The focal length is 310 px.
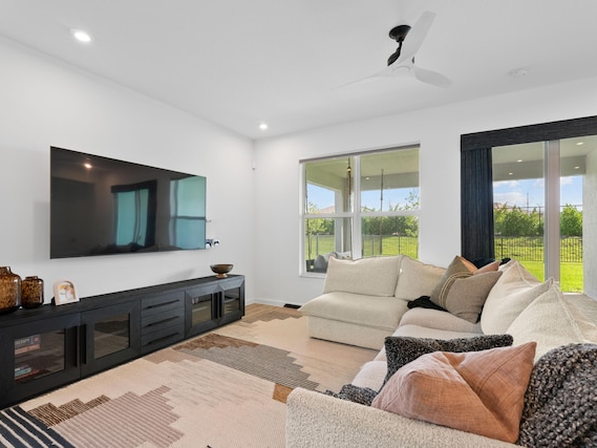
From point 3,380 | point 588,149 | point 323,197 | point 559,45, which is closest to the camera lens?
point 3,380

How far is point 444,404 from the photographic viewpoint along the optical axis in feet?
2.51

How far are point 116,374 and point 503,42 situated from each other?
405 cm

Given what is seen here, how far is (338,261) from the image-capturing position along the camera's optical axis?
3.81 meters

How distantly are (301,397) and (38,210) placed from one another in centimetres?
283

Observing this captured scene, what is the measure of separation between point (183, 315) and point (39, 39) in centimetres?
264

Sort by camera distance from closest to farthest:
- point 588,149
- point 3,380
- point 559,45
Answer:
point 3,380 → point 559,45 → point 588,149

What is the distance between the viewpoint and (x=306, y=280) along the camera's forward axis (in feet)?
15.3

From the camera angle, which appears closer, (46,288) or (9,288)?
(9,288)

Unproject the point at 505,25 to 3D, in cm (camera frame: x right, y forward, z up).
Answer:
(151, 225, 144)

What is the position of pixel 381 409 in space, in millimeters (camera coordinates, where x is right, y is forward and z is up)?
(231, 865, -516)

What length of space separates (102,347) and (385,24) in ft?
10.9

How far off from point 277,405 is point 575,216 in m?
3.49

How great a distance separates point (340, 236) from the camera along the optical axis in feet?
15.2

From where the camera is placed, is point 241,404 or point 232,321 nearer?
point 241,404

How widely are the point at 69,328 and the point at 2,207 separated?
107 centimetres

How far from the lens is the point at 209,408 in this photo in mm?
2042

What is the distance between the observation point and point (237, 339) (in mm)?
3335

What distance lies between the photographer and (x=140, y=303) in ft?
9.41

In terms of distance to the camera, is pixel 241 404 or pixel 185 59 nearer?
pixel 241 404

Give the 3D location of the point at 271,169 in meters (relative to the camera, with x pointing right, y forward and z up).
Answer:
(-0.43, 4.99, 0.87)

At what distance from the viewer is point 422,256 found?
3873mm

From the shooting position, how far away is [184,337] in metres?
3.27
